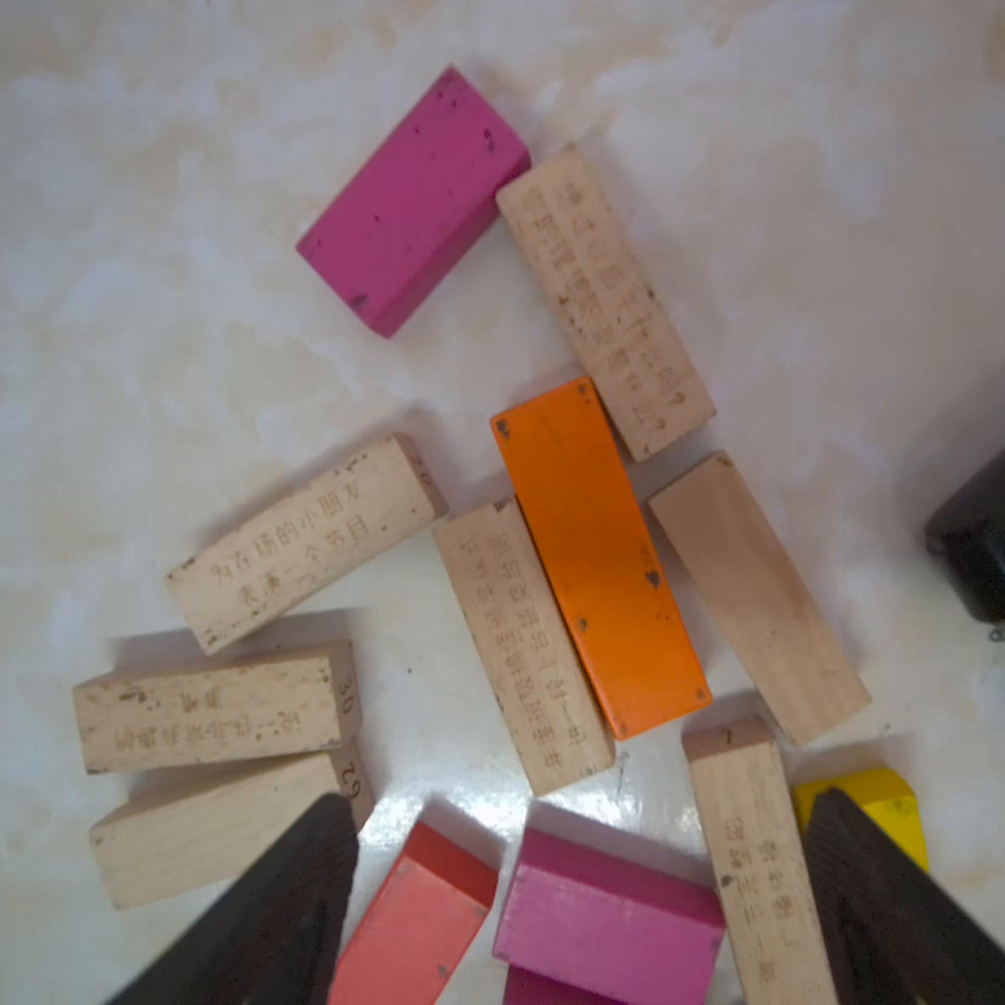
If a waterline drawn on the image rose steadily from its bottom edge, which of the magenta block at (413, 211) or the plain wooden block at (373, 500) would it reach first?
the plain wooden block
If the orange block at (553, 434) and the plain wooden block at (373, 500) are sorted by x with reverse=False, which ends up last, the plain wooden block at (373, 500) or the orange block at (553, 434)?
the orange block
Sweeping your eyes across this photo in one direction, from which side, left or right, should you start so that the plain wooden block at (373, 500) is seen before the orange block at (553, 434)?
left
